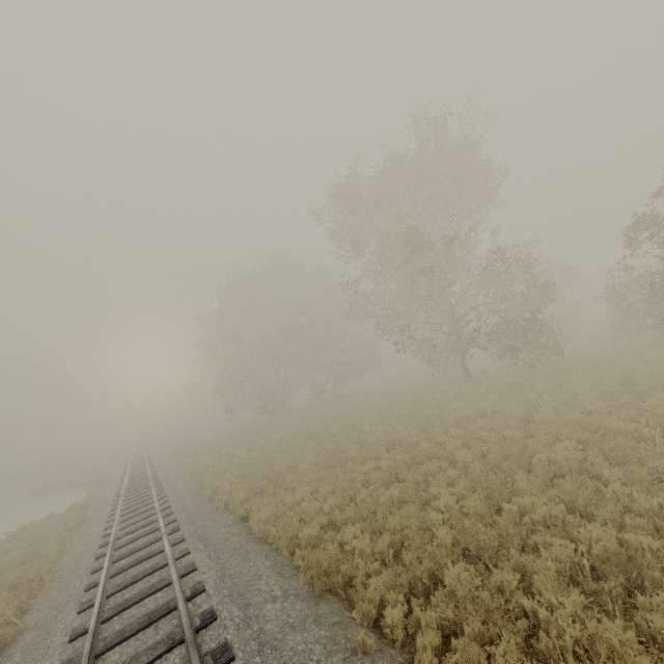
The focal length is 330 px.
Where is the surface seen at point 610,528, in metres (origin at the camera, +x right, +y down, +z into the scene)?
(4.71, 3.32, 5.61)

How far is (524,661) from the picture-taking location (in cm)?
428

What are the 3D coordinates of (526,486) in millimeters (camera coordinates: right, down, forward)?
(4424, 3504, 7551)

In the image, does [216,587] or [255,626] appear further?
[216,587]

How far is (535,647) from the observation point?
429 cm

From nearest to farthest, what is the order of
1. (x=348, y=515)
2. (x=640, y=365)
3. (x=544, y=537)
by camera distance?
(x=544, y=537) → (x=348, y=515) → (x=640, y=365)

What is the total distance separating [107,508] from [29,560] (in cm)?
392

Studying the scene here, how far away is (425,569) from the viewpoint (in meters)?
6.04

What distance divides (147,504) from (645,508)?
59.4ft

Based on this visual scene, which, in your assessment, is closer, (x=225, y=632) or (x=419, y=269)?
(x=225, y=632)

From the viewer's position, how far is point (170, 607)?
6.68 meters

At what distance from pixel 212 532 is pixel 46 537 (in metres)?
13.4

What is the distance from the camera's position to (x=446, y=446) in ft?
39.1

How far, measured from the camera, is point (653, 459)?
7121mm

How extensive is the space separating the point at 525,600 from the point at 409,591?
210cm

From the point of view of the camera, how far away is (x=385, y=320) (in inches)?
922

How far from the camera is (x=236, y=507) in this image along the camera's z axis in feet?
37.2

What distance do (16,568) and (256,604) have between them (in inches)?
601

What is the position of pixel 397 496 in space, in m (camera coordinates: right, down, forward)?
(1.77, 4.42, 8.91)

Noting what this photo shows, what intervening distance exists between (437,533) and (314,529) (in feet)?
11.4

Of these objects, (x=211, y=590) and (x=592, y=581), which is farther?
(x=211, y=590)

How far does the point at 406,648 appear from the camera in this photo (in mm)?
4902

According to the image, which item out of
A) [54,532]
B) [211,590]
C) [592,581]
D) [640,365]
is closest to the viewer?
[592,581]
